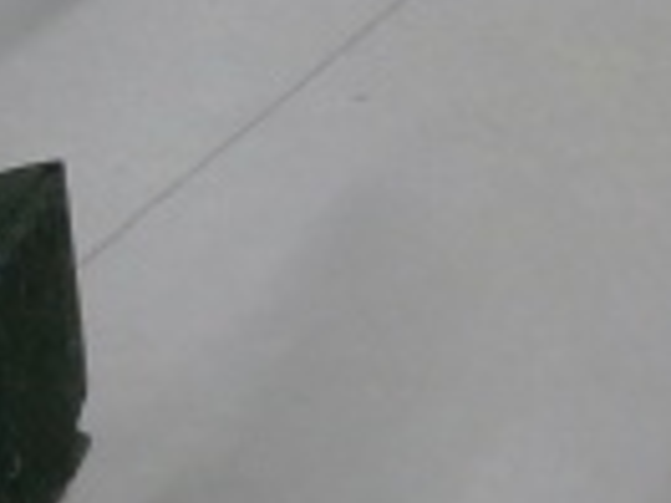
**Question:** How far is pixel (175, 419) from where the picture was taken? Measure in centimeters. No need to be exact. Just the number.
**Answer:** 15

**Question:** Distance of pixel (139, 149) from the lens? Measure in centimeters. No need to be exact. Just the number.
**Answer:** 17

**Question:** What's the depth to pixel (312, 246)? Measure in centimeters. No need to be exact. Just the number.
**Answer:** 17

